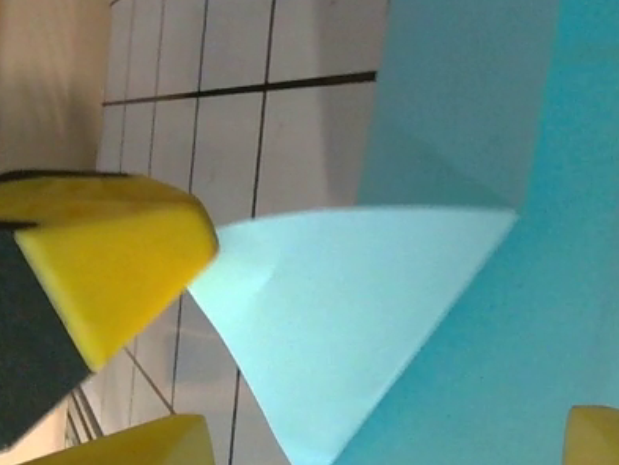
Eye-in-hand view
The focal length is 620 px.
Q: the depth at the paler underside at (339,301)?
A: about 15.8 centimeters
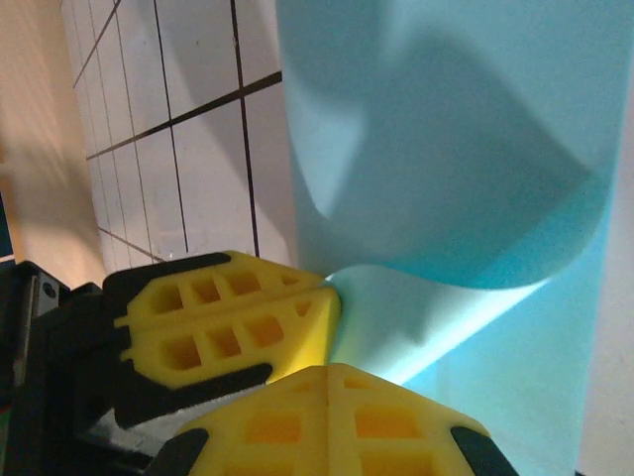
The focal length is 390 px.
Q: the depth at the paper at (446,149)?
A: about 9.2 centimeters
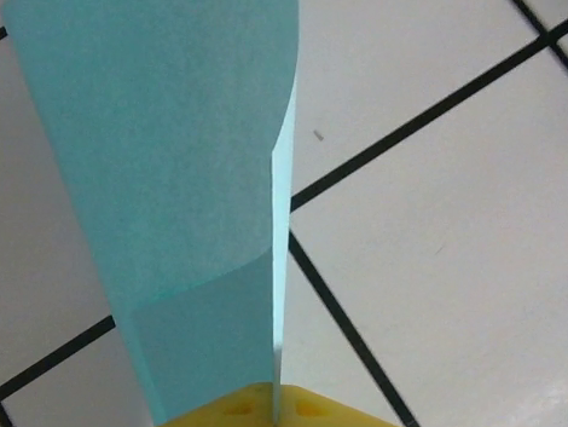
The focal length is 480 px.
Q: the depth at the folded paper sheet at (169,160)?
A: about 14.4 centimeters
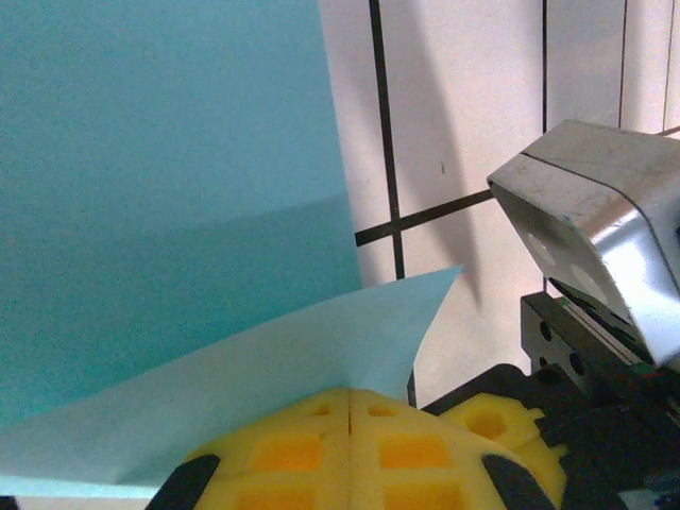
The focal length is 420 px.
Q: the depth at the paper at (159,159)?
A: about 7.7 centimeters
